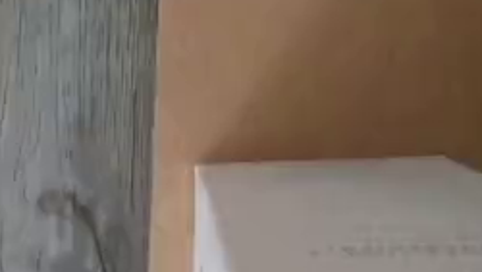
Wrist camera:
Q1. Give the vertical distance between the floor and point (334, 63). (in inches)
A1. 2.9 inches

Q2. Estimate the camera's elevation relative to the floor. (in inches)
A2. 14.5 inches

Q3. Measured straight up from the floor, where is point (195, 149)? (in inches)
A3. 2.8 inches

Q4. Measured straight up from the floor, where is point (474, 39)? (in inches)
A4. 3.0 inches

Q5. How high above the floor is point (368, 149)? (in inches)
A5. 2.9 inches

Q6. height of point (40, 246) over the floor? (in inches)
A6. 0.0 inches

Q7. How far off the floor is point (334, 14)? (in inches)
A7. 2.9 inches

